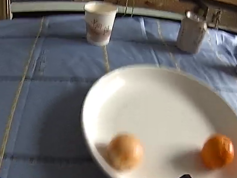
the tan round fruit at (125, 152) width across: 4.5 centimetres
